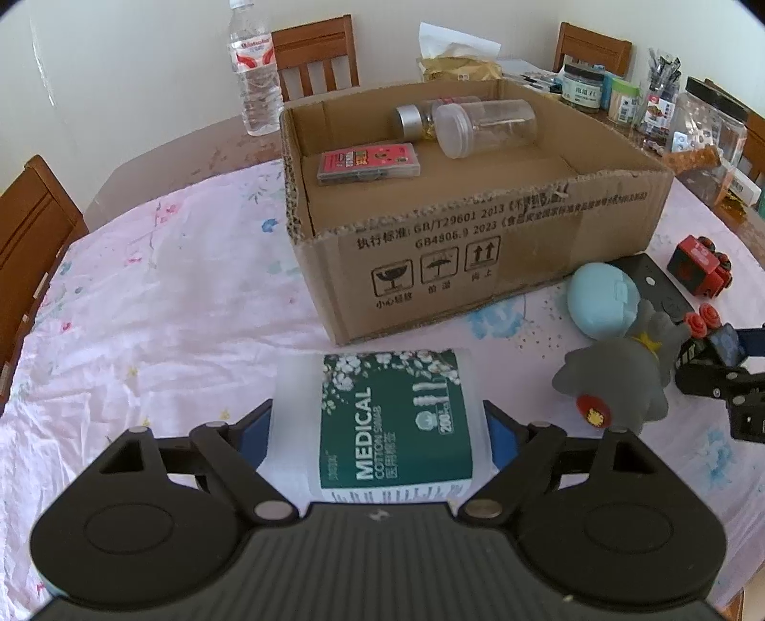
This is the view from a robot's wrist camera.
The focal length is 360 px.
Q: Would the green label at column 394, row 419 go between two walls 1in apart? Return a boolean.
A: False
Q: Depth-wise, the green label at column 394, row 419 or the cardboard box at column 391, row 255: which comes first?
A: The green label.
